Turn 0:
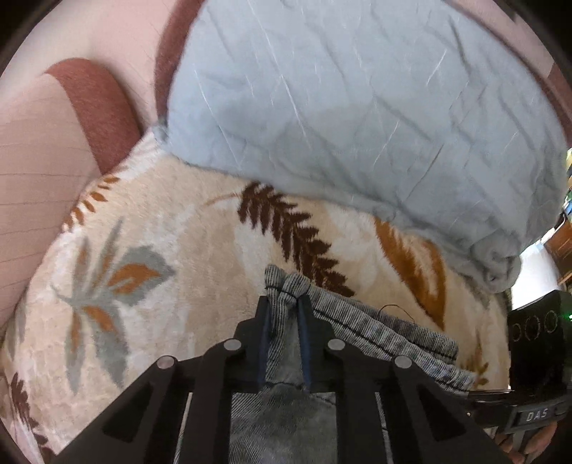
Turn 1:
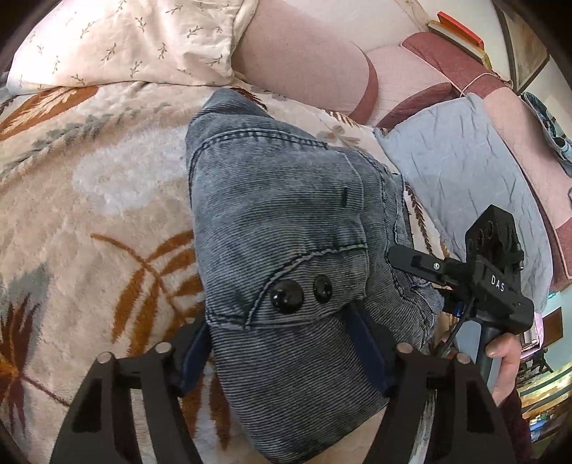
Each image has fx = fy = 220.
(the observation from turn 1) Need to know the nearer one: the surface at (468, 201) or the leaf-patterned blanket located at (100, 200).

The leaf-patterned blanket located at (100, 200).

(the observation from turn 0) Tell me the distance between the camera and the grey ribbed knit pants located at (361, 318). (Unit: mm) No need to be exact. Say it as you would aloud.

One hundred twenty-two millimetres.

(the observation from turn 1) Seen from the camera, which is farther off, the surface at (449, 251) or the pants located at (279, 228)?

The surface at (449, 251).

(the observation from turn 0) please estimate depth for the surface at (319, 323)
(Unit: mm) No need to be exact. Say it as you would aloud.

Ninety-one millimetres.

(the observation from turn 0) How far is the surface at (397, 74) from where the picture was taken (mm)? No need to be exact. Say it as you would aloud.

One hundred sixty-six millimetres.

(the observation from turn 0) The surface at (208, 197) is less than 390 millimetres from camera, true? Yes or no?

Yes.

